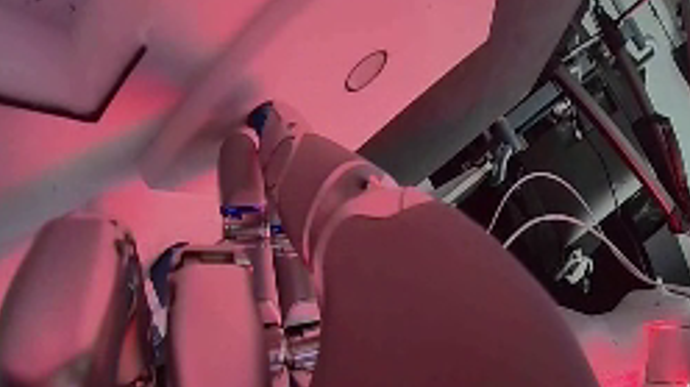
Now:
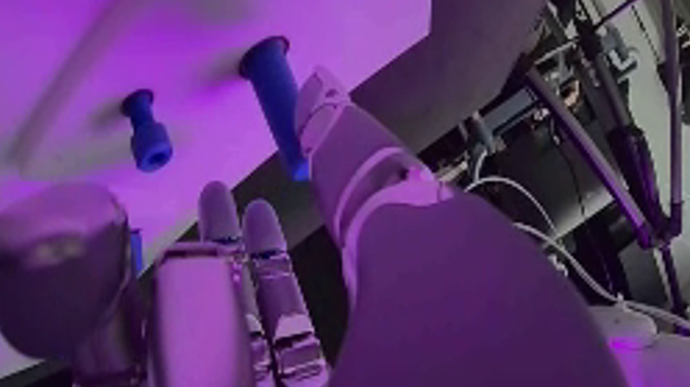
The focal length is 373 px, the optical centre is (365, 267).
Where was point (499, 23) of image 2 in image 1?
[539, 28]
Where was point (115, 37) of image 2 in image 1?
[258, 49]
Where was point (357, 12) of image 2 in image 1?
[438, 28]
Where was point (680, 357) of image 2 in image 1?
out of view
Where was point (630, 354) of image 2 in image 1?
[671, 336]
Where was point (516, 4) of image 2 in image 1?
[555, 9]
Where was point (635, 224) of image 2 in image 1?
[665, 209]
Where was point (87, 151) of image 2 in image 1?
[205, 161]
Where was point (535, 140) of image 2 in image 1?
[559, 135]
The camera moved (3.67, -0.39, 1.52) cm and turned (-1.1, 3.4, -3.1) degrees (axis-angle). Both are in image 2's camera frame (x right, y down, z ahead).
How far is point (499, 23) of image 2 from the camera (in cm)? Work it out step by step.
In image 1: (539, 28)
Lens distortion: too large to triangulate
Depth: about 29.3 cm
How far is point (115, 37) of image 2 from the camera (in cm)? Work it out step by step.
In image 1: (258, 49)
Lens distortion: too large to triangulate
Depth: about 8.6 cm
